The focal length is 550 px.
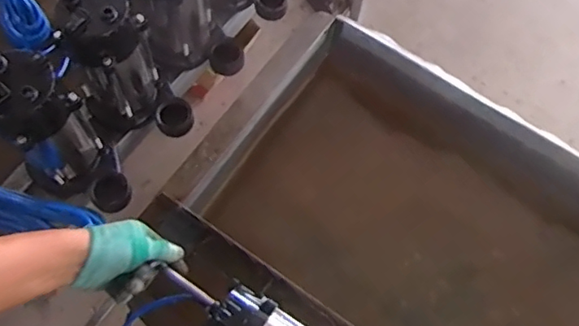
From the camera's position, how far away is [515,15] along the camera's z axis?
6.272 ft

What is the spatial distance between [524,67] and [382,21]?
50.1 cm

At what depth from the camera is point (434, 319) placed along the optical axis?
948 millimetres

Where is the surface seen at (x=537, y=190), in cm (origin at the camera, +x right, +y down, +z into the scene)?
(41.0, 4.6, 91.4)

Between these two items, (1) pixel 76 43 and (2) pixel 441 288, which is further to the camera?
(2) pixel 441 288

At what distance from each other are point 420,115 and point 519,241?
0.27 meters

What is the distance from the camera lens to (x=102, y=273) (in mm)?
614

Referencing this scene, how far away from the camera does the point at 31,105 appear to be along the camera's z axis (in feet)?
1.90

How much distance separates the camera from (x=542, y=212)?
0.91 meters

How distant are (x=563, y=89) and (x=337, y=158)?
112.6 centimetres

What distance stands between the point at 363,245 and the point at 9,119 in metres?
0.63

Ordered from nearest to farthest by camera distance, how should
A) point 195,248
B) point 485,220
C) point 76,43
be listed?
point 76,43 → point 195,248 → point 485,220

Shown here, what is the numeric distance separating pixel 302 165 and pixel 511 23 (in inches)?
48.50

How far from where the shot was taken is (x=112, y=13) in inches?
24.72

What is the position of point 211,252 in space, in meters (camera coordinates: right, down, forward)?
(-0.110, 0.125, 0.760)

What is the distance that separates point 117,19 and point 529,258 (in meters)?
0.74

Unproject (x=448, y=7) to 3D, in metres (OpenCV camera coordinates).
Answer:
(0.552, -0.540, 1.904)

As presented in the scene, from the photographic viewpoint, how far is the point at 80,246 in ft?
1.93

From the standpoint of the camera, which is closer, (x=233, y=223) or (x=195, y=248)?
(x=195, y=248)

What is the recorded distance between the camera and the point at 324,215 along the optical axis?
1011mm

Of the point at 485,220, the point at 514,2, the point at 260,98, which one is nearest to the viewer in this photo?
the point at 260,98

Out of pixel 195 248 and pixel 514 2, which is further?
pixel 514 2

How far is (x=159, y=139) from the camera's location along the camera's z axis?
165.3 centimetres
